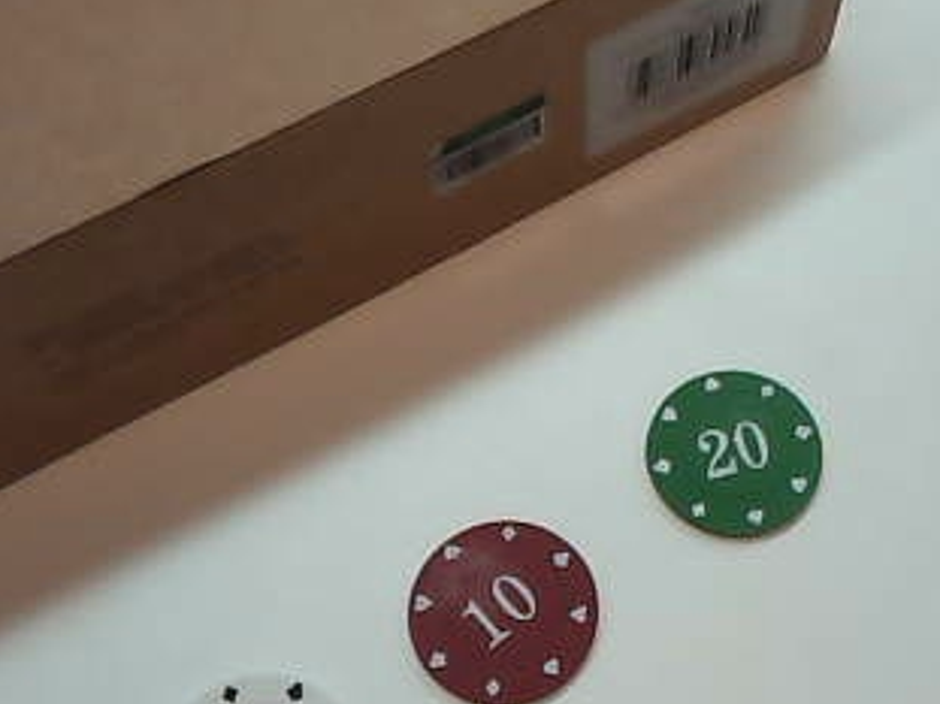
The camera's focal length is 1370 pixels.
required jaw opening for the red chip at x=503, y=611 (inches): 1.6
the green chip at x=735, y=454 width (inches): 1.5
d(the rectangular box at x=225, y=95, the red chip at x=503, y=611) (inches): 4.5
